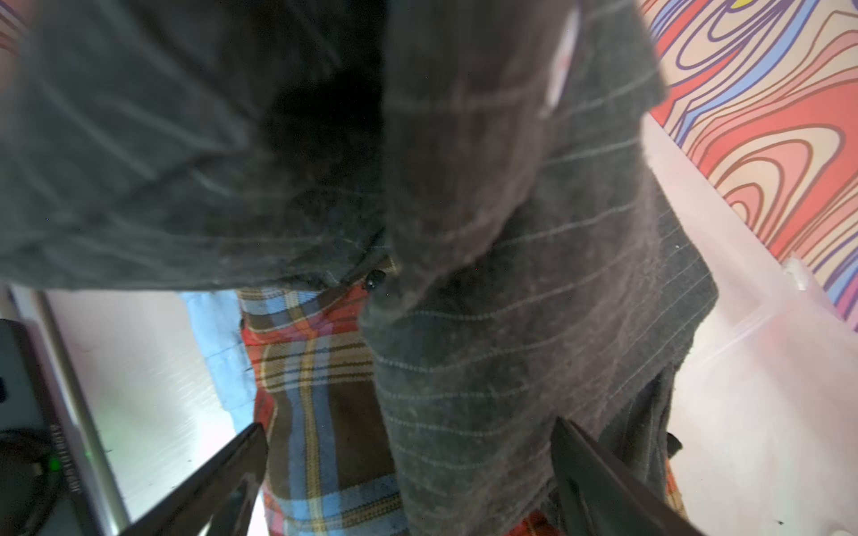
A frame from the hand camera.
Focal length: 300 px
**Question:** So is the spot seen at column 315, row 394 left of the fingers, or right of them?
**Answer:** Left

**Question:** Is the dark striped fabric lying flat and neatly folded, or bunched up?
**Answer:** Bunched up and hanging

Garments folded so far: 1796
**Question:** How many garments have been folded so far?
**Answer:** 1796 garments

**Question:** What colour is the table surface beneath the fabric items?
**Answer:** White

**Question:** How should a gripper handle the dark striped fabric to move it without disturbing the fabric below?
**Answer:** Pinch it firmly and lift it slowly straight up so it doesn't drag the fabric beneath.

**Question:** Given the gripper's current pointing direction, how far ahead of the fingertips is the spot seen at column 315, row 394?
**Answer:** 0.037m

